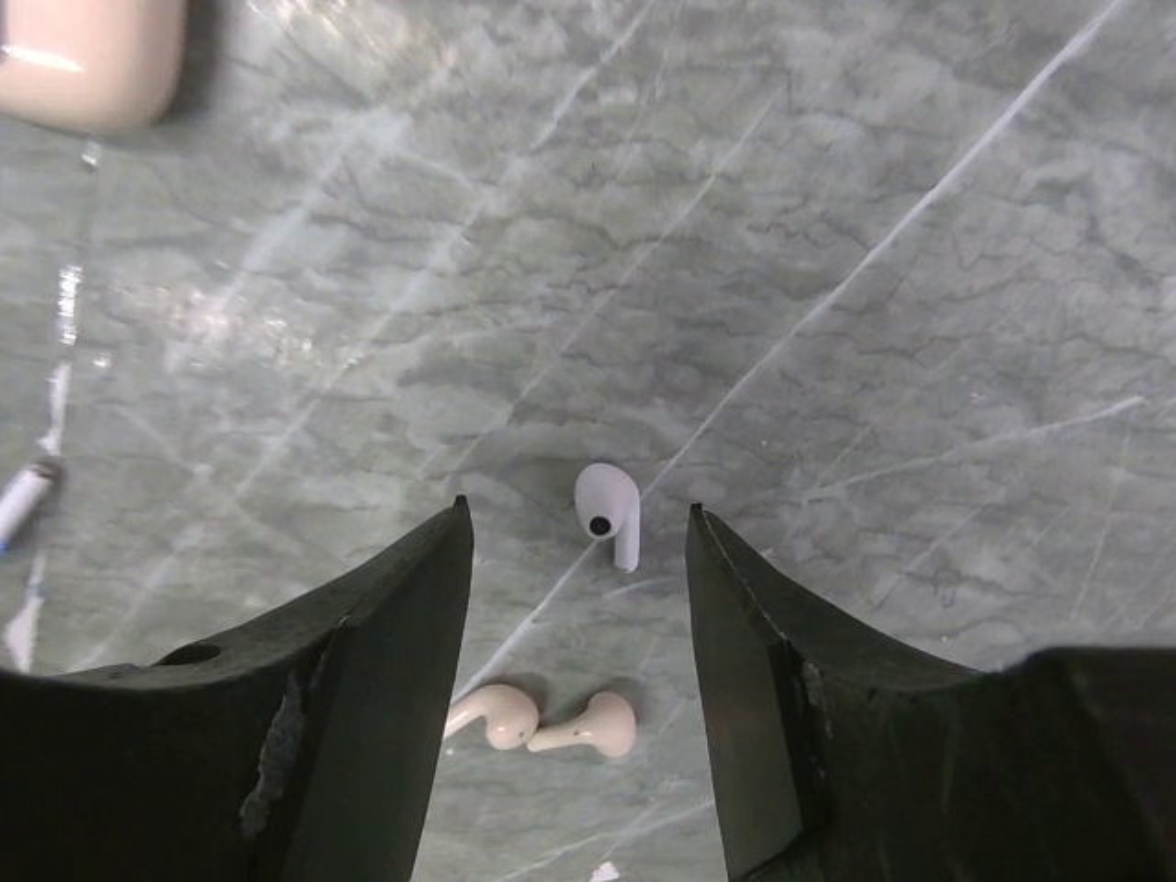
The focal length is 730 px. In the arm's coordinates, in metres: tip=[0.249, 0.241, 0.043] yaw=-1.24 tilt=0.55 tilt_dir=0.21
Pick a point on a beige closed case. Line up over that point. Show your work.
Beige closed case: at (83, 56)
Spot straight below the gripper: (571, 468)
Error right in the image: about -0.084 m
Error up in the image: about 0.088 m
Image right, in the arm's axes = (cos(yaw), sin(yaw)) = (cos(-1.24), sin(-1.24)) = (0.325, -0.946)
Image up, in the arm's axes = (-sin(yaw), cos(yaw)) = (0.946, 0.325)
Move = error right * image right + error up * image up = -0.084 * (0.325, -0.946) + 0.088 * (0.946, 0.325) = (0.056, 0.108) m
Target = tip + move = (0.249, 0.241) + (0.056, 0.108) = (0.305, 0.349) m
Length of the move = sqrt(0.056^2 + 0.108^2) = 0.122 m
Lined up before moving (within 0.02 m)? 0.122 >= 0.02, so no
